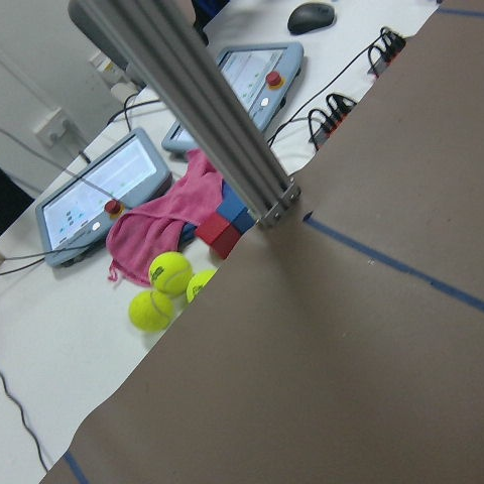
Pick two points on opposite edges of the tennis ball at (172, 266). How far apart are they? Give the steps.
Actual span: about 6.6 cm
Endpoints: (160, 291), (179, 253)
Span in pixels = sqrt((179 - 160)^2 + (291 - 253)^2) = 42 px
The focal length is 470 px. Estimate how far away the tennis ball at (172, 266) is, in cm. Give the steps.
Distance from the camera = focal length * actual span / span in pixels = 470 * 6.6 / 42 = 73.9 cm
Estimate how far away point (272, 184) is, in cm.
57.0
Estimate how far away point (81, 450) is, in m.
0.541
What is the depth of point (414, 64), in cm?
65.5
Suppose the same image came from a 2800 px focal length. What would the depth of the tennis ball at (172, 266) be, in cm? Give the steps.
Distance from the camera = focal length * actual span / span in pixels = 2800 * 6.6 / 42 = 440.0 cm
